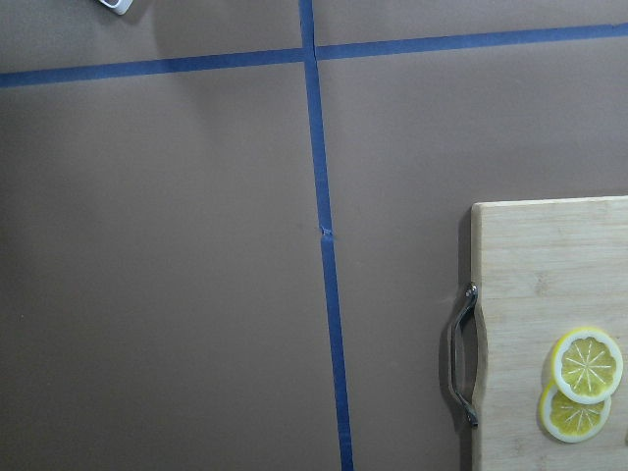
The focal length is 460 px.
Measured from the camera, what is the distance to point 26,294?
357 mm

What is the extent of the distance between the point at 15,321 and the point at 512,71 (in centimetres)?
43.6

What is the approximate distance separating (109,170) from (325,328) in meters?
0.208

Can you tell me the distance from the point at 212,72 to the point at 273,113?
0.055 metres

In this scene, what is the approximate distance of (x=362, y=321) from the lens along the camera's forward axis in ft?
1.211

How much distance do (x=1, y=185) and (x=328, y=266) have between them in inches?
10.18

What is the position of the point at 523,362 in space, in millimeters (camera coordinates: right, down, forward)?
(165, 98, 360)

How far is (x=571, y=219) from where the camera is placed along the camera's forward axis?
0.351 meters

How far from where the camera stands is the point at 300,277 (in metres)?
0.364

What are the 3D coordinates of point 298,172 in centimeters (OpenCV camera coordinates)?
(-1.2, -5.1, 35.5)

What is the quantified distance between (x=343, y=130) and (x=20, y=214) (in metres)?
0.258

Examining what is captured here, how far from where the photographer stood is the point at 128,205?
0.353 meters

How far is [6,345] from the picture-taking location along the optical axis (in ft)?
1.182

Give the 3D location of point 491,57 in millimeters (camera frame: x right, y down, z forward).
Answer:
(136, -140, 352)

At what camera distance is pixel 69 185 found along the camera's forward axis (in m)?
0.350

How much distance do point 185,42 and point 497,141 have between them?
25.0 cm

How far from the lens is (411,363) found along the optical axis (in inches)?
14.73

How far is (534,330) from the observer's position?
0.357 metres

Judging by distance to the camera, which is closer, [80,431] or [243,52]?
[243,52]
